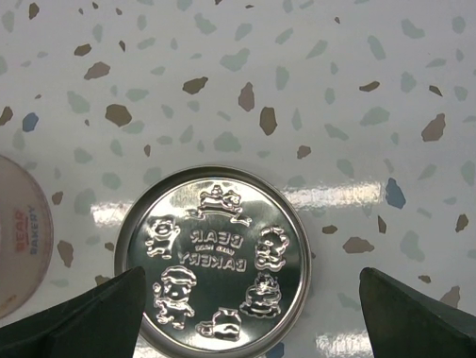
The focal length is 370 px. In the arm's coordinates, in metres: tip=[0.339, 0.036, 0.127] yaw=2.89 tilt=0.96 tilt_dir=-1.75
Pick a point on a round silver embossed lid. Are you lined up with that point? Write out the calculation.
Round silver embossed lid: pixel (217, 240)
Going straight down, the gripper lands at: (270, 270)
Gap right in the picture ≈ -0.037 m
Gap up in the picture ≈ 0.021 m
Picture right, in the arm's axes = (cos(yaw), sin(yaw)) = (cos(2.89), sin(2.89)) = (-0.969, 0.249)
Picture up, in the arm's axes = (-sin(yaw), cos(yaw)) = (-0.249, -0.969)
Move = gap right × picture right + gap up × picture up = -0.037 × (-0.969, 0.249) + 0.021 × (-0.249, -0.969) = (0.031, -0.030) m
New position = tip + move = (0.339, 0.036) + (0.031, -0.030) = (0.370, 0.006) m
Distance to move = √(0.031² + (-0.030)²) = 0.043 m
Lined up (within 0.02 m)? 0.043 ≥ 0.02, so no
